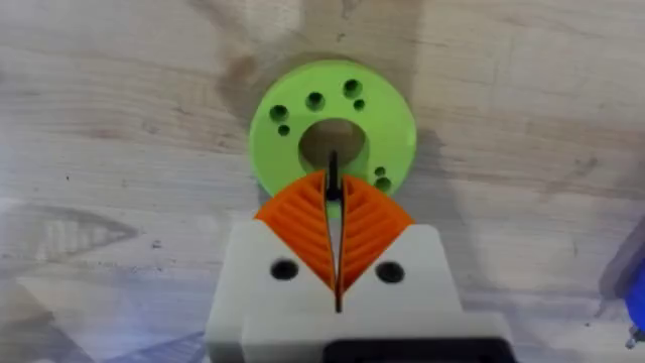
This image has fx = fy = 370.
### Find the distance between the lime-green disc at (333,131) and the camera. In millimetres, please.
That's 209 mm.

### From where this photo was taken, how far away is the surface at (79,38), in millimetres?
180 mm from the camera.

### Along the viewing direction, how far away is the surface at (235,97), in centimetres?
Roughly 19.8 cm.

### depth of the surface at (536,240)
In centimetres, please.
I'd say 25.4 cm.

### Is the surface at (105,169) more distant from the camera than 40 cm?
No

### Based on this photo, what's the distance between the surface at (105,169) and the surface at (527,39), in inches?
approx 9.6 in

